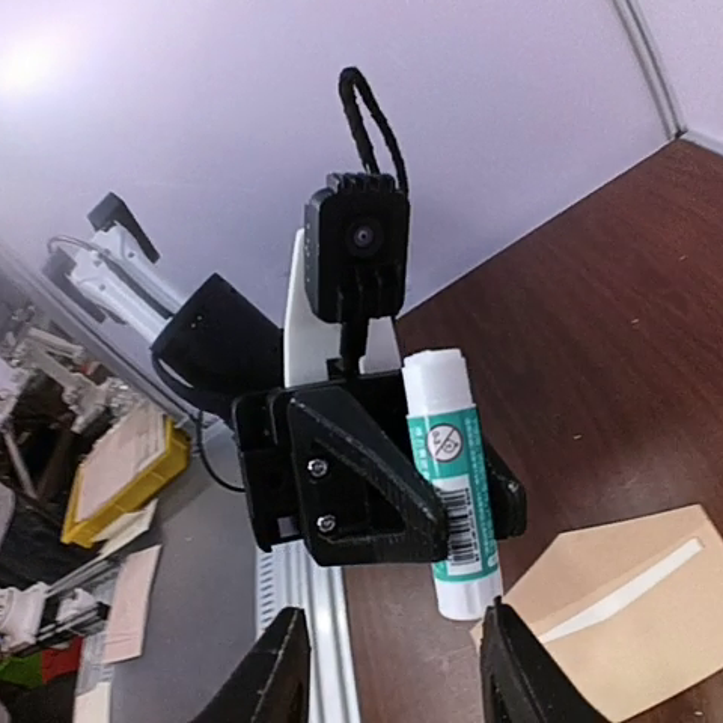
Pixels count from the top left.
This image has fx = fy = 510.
**Question:** With pixel rows counted downward from the top edge, which has the larger row number, the envelope or the small white cap at [434, 375]? Answer in JSON.
**Answer:** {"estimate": "the envelope"}

**Question:** Would a rightward swipe starting at the envelope, as seen by the camera, head toward the small white cap at [434, 375]? Answer in JSON.
**Answer:** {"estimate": "no"}

**Question:** Suppose a check flags an error unless the envelope sits left of the gripper from the camera's view. Would the check pass? Answer in JSON.
**Answer:** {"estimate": "no"}

